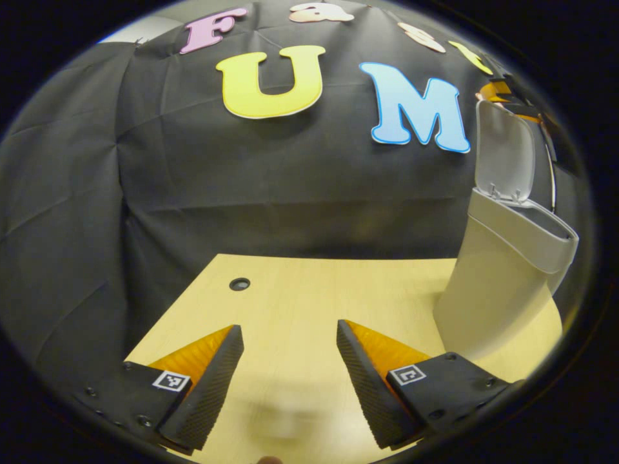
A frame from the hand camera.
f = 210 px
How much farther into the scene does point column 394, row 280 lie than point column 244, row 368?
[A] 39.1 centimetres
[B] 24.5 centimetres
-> B
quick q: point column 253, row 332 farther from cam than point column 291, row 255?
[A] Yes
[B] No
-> B
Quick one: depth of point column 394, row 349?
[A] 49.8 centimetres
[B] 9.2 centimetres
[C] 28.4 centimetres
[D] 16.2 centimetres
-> B
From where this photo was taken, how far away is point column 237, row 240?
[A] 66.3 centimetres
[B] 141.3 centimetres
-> A
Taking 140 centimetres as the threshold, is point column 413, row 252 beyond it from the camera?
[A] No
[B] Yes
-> A
